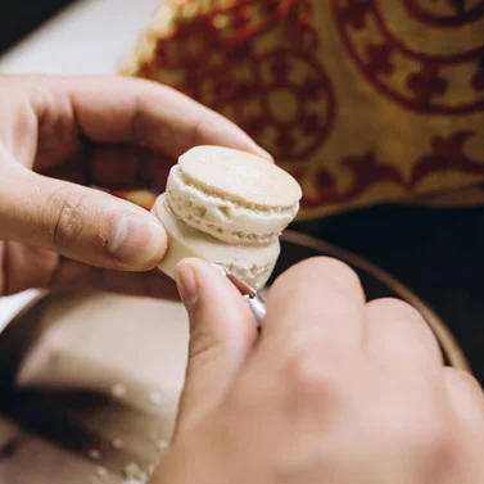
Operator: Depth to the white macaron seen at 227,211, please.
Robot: The white macaron seen at 227,211 sits about 0.245 meters away.
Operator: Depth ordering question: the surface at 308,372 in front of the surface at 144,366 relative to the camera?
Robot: Yep
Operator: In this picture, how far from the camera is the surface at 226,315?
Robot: It's 0.214 meters away.
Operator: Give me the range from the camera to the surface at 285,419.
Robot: Approximately 0.189 meters.
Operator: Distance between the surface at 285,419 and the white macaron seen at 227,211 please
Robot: Estimated: 0.076 meters.
